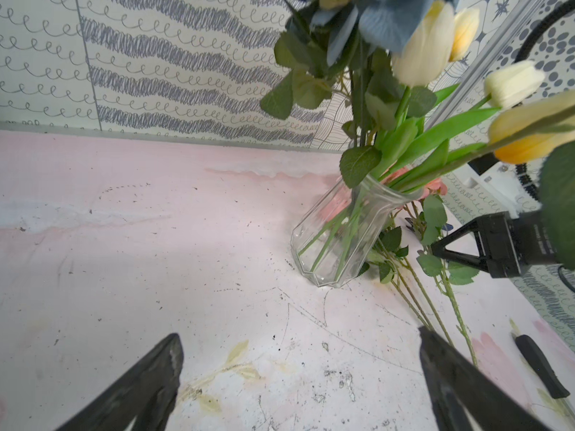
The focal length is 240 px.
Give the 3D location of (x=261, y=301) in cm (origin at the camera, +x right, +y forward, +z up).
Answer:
(-3.2, 30.8, -10.1)

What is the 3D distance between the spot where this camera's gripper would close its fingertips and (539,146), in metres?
0.161

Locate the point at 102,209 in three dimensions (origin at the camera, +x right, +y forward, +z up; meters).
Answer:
(-0.228, 0.315, 0.007)

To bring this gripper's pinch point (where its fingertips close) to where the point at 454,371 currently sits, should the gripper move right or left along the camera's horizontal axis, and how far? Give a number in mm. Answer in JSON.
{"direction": "right", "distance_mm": 46}

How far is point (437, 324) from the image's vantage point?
1.244ft

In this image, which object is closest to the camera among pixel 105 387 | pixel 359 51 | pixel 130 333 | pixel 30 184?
pixel 359 51

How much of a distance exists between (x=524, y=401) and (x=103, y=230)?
0.621 metres

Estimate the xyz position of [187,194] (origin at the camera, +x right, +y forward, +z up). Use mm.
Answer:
(-149, 372, 29)

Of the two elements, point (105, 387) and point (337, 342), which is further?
point (337, 342)

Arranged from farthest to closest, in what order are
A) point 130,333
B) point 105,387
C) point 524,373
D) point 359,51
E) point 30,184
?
1. point 524,373
2. point 30,184
3. point 130,333
4. point 105,387
5. point 359,51

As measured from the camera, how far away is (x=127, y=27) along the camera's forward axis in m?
0.329

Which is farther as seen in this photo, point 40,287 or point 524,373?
point 524,373

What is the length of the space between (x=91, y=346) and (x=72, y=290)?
0.190 ft

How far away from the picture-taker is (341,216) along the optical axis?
0.286m

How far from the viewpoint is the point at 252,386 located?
25.1 cm

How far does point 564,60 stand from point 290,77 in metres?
0.678

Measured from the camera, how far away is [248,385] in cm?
25.0

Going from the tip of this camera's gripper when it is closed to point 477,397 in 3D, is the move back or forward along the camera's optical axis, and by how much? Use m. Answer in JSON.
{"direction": "back", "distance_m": 0.032}

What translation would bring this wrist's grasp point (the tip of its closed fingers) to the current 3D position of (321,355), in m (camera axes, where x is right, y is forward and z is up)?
(0.035, 0.195, -0.109)

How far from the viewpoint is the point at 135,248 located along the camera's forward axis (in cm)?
29.8

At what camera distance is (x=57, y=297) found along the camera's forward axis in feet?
0.809

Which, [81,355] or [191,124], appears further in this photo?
[191,124]

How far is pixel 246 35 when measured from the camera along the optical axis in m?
0.378

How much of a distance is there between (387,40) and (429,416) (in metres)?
0.377

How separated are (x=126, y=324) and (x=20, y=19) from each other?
13.91 inches

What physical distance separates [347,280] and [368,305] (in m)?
0.065

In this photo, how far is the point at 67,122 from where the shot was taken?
39.0 centimetres
